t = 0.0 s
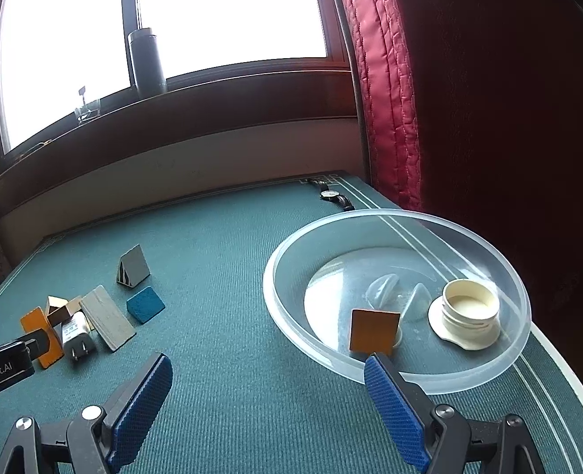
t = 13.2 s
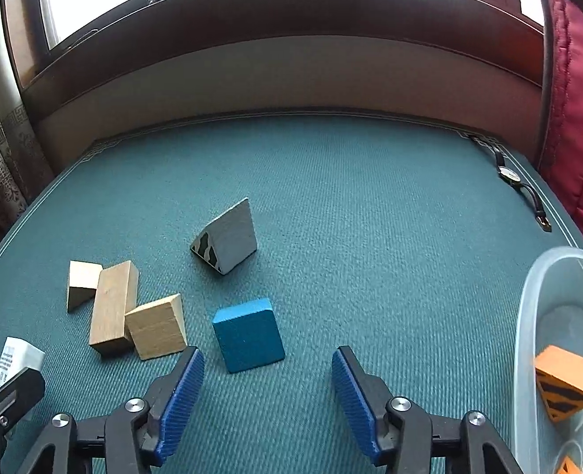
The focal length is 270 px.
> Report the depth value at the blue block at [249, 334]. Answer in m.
0.120 metres.
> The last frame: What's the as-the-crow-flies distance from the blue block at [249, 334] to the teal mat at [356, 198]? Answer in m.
0.141 metres.
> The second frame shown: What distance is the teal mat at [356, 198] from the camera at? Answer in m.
0.214 metres.
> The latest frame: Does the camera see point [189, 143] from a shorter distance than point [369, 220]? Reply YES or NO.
NO.
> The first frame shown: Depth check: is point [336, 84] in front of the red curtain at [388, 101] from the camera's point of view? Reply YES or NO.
NO.
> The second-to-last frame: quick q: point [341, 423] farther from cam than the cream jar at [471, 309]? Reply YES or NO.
NO.
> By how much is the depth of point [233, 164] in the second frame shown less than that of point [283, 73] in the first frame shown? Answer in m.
0.231 metres.
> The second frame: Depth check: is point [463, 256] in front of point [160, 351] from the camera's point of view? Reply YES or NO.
NO.
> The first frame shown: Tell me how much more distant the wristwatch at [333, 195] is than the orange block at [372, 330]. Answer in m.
0.276 metres.
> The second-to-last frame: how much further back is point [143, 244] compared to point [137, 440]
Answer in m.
0.312 metres.
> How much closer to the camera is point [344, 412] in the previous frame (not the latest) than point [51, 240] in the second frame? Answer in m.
0.083 metres.
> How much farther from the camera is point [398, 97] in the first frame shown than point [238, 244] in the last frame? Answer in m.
0.188 metres.
